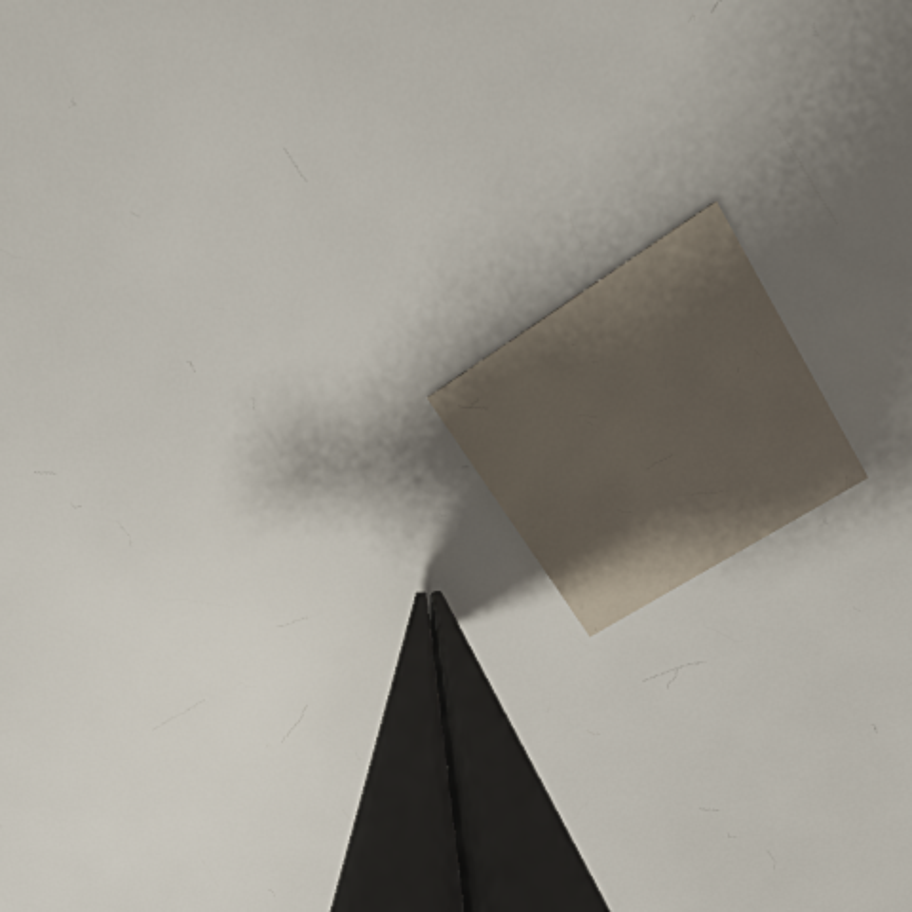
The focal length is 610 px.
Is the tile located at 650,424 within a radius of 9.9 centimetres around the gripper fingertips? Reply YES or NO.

YES

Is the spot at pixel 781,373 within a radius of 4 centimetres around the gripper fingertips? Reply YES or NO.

NO

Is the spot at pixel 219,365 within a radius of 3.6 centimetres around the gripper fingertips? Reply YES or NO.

NO

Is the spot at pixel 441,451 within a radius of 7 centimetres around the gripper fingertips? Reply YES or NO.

YES

